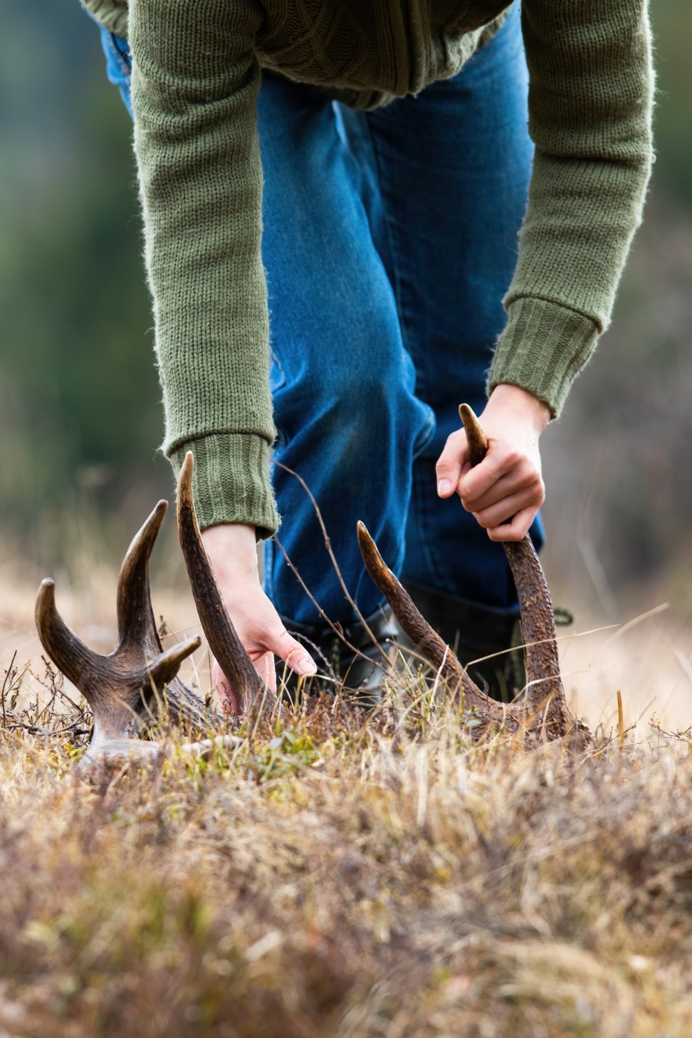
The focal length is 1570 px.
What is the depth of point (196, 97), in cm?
124.9
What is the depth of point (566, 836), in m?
0.97
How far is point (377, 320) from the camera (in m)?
1.45
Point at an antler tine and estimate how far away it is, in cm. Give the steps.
Location: (527, 595)
Edges: (467, 404), (556, 703)
Span in pixels = √((556 − 467)² + (703 − 404)²) = 312 px
Real span ≈ 25.5 cm
Distance from the camera = focal length × real span / span in pixels = 1570 × 25.5 / 312 = 128.3 cm
